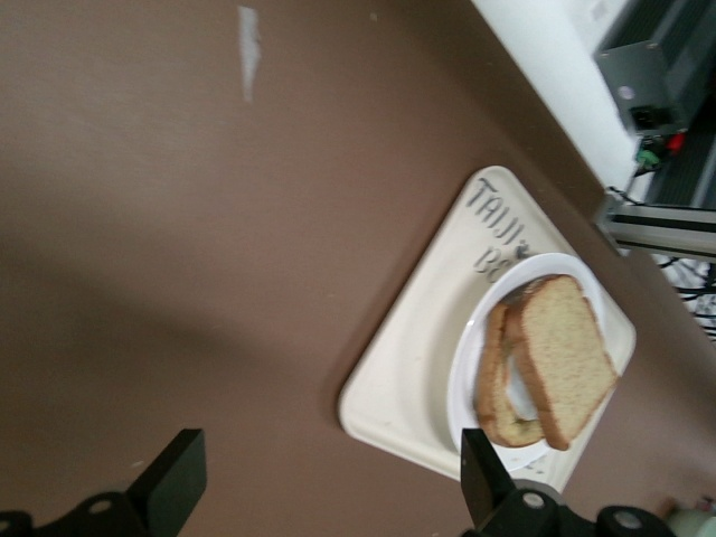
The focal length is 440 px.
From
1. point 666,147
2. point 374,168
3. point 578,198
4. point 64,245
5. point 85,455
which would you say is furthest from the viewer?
point 666,147

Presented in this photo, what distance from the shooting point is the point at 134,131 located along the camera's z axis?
24.6cm

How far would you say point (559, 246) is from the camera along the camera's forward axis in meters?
0.457

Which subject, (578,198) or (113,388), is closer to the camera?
(113,388)

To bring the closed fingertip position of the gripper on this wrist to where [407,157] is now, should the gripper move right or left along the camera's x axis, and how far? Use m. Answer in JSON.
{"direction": "right", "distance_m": 0.047}

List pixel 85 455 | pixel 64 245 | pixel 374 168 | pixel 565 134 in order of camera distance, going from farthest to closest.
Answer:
1. pixel 565 134
2. pixel 374 168
3. pixel 85 455
4. pixel 64 245

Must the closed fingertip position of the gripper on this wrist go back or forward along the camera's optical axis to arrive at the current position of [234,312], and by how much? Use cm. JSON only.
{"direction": "forward", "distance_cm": 13.3}

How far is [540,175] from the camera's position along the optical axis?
428mm

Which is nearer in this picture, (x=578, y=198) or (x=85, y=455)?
(x=85, y=455)

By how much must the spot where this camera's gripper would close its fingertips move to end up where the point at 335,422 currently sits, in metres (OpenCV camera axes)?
(-0.012, 0.061, 0.194)

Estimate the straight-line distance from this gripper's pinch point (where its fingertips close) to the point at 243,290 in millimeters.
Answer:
159

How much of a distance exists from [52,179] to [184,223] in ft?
0.231

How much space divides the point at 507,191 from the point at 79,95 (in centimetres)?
33.5

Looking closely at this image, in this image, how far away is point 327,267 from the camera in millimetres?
327

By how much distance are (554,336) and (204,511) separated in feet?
1.059

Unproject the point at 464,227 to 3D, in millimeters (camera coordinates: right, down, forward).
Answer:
(92, -41, 386)

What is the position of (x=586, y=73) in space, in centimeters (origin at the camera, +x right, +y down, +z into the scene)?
(22.9, -20.4, 43.7)

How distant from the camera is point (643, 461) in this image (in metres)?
0.680

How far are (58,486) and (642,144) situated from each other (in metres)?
0.636

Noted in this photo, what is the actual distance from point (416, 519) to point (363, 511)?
73 mm

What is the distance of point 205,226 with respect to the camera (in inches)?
10.87

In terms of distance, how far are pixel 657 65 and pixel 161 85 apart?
0.433 m

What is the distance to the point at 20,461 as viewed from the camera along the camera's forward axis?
24.8 cm

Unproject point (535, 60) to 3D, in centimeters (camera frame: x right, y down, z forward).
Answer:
(16.0, -19.6, 39.7)

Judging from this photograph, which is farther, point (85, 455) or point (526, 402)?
point (526, 402)

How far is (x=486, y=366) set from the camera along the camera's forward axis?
1.358 feet

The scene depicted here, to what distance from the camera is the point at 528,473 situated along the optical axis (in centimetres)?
50.9
